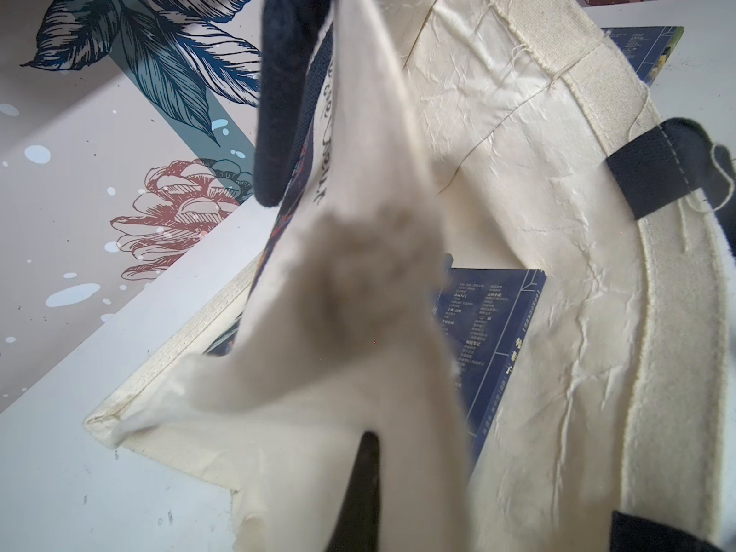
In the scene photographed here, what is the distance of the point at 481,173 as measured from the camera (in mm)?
225

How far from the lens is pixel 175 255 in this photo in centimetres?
56.9

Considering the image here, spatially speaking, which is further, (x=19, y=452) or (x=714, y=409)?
(x=19, y=452)

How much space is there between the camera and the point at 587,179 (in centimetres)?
17.0

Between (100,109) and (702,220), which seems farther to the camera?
(100,109)

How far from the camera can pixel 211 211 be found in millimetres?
577

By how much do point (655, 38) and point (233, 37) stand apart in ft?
1.856

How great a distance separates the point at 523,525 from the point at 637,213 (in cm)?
14.8

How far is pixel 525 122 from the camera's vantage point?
184 millimetres

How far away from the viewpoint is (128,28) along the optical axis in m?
0.428

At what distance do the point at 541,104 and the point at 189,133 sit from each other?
1.758 feet

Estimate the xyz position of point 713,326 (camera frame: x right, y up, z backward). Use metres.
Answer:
(0.122, -0.017, -0.105)

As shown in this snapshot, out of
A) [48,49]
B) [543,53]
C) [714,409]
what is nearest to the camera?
[714,409]

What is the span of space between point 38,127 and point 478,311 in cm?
58.7

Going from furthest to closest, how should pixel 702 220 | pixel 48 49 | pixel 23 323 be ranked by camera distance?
pixel 23 323, pixel 48 49, pixel 702 220

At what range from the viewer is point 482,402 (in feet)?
0.604

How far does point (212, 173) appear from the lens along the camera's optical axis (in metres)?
0.556

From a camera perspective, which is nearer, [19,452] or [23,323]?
[19,452]

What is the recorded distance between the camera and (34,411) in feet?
1.466

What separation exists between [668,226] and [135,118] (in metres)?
0.620

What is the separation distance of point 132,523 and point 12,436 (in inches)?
11.99

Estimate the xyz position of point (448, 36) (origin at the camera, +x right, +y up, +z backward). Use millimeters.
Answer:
(50, 140, -189)

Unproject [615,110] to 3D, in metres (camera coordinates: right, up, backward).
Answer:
(0.127, 0.079, -0.152)
